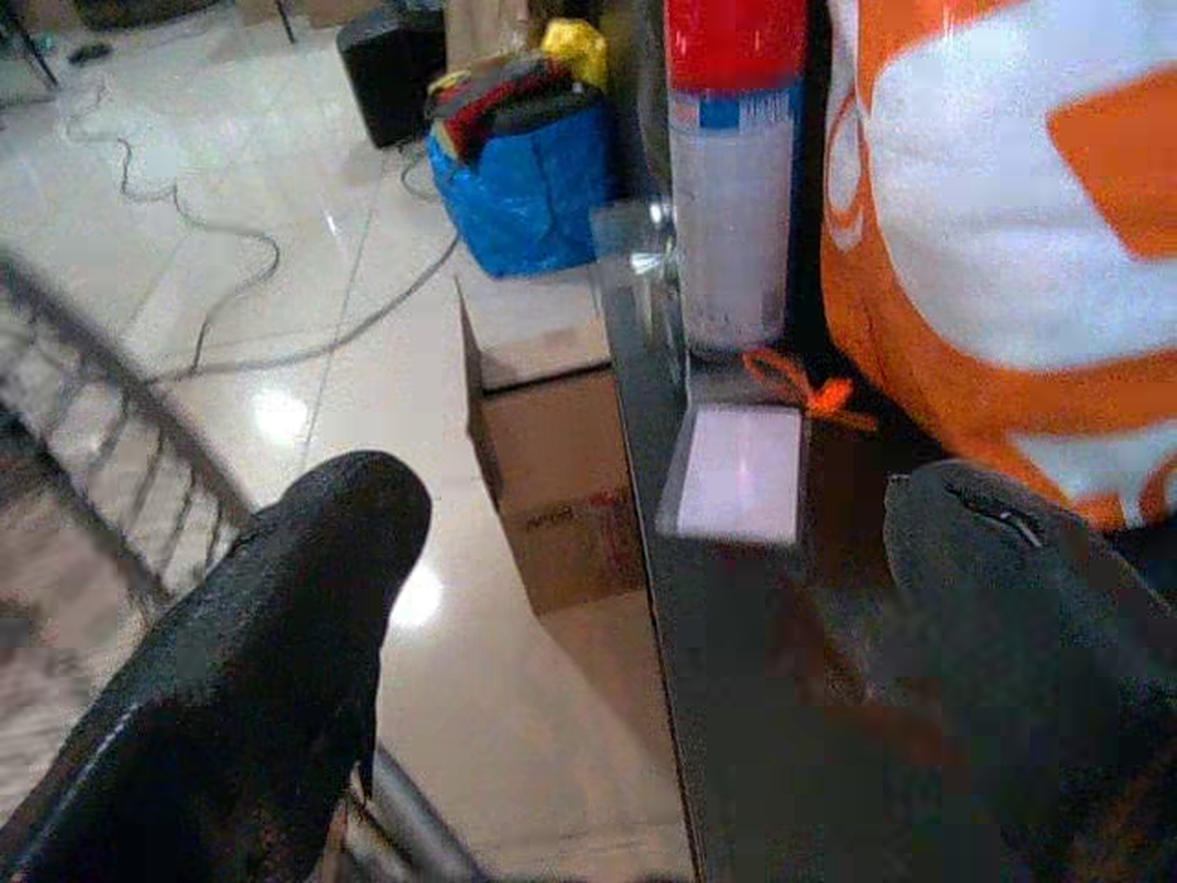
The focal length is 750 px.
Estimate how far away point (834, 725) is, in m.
0.279
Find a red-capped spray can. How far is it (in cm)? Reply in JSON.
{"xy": [732, 50], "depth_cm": 29.2}
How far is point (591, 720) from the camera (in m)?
0.845
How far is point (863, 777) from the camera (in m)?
0.265
